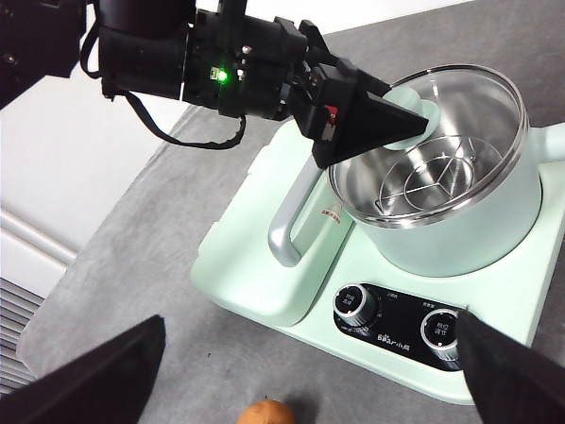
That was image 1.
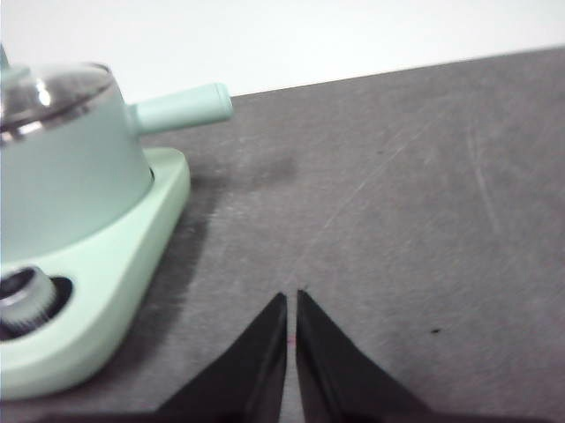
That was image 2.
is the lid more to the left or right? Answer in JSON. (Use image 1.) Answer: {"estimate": "right"}
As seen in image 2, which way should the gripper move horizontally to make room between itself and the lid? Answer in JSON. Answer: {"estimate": "right"}
